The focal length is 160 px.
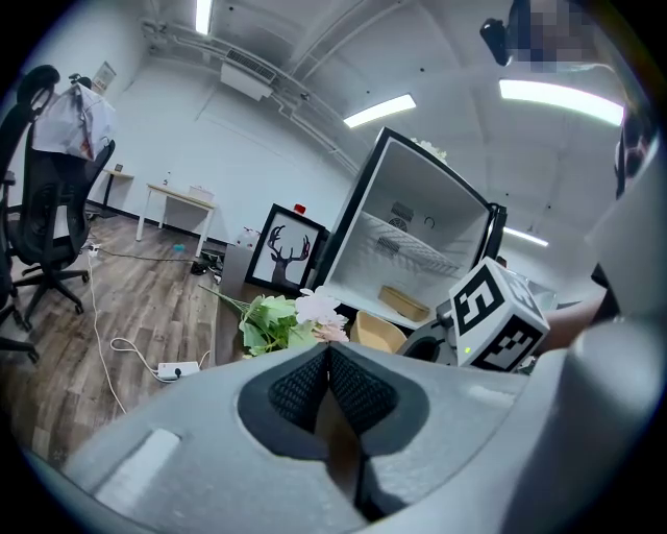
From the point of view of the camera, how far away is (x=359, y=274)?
56.9cm

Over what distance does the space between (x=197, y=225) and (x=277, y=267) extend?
10.013ft

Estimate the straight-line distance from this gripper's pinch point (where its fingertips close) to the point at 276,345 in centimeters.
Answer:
12.5

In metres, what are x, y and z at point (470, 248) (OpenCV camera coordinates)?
(0.430, -0.048, 0.385)

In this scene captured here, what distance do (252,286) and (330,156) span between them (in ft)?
12.06

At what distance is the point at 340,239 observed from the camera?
1.119ft

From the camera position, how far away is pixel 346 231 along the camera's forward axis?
33.9 centimetres

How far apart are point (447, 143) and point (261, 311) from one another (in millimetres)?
4029

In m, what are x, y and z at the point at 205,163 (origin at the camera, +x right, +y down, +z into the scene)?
(-2.186, -1.791, 2.065)

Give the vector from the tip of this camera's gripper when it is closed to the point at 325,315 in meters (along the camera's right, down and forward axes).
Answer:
(-0.013, 0.006, 0.066)

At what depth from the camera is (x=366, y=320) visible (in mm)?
334

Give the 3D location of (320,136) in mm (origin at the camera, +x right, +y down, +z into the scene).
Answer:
(-180, -2548, 2614)

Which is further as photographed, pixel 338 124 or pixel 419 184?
pixel 338 124

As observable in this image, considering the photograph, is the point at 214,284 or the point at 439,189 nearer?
the point at 439,189

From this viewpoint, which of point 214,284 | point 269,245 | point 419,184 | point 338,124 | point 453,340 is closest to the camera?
point 453,340

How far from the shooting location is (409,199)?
20.74 inches

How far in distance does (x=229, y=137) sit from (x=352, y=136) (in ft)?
8.38

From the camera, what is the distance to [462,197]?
367 millimetres

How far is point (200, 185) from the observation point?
2145mm

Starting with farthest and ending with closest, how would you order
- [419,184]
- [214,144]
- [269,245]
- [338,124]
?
[338,124] → [214,144] → [419,184] → [269,245]

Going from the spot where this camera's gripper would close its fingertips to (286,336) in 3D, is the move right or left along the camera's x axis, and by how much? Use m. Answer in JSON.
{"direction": "left", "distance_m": 0.063}

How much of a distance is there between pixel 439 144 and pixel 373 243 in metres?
3.66

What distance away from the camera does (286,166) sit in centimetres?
276.9

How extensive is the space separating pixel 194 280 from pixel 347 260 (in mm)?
1811

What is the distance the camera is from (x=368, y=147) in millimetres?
3233

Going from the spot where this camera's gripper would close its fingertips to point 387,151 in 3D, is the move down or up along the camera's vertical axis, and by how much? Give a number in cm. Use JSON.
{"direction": "up", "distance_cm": 35.1}

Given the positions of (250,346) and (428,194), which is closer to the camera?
(250,346)
